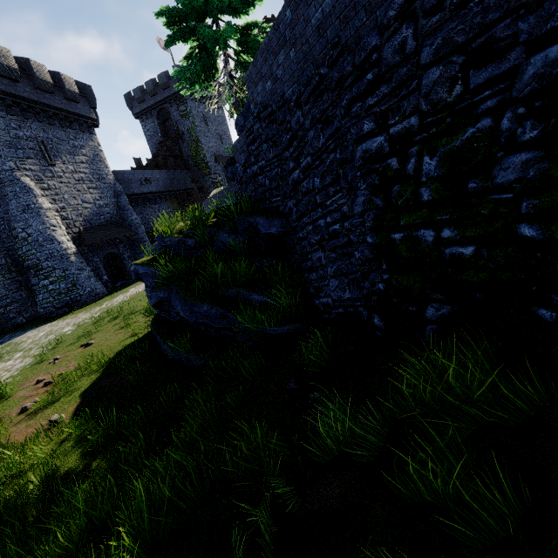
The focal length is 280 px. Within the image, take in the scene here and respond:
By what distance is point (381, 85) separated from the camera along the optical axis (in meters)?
3.90

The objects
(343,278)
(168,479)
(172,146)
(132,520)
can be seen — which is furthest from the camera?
(172,146)

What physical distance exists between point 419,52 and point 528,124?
5.41 feet

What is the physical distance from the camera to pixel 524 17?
8.00ft

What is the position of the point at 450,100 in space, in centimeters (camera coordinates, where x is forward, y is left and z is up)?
(312, -191, 199)

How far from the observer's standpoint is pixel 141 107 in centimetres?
4206

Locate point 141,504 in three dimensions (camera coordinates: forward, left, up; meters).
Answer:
(2.97, 1.46, -2.40)

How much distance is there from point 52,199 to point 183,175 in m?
21.5

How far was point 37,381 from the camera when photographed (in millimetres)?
9391

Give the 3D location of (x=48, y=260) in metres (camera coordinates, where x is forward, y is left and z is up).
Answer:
(18.84, 15.58, 1.27)

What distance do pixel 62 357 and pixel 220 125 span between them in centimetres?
4525

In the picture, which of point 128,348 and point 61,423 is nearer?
point 61,423

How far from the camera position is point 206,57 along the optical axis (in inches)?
428

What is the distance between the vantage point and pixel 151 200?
33719 mm

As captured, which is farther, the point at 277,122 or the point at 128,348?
the point at 128,348

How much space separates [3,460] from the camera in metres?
5.70

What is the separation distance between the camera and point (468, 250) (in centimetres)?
313

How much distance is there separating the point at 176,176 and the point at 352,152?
38.5 meters

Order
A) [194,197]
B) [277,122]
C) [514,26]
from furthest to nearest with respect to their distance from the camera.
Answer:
[194,197], [277,122], [514,26]

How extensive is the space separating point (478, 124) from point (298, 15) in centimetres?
439

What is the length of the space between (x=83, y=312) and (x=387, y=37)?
810 inches

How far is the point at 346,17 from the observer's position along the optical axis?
427 cm

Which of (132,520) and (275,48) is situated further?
(275,48)
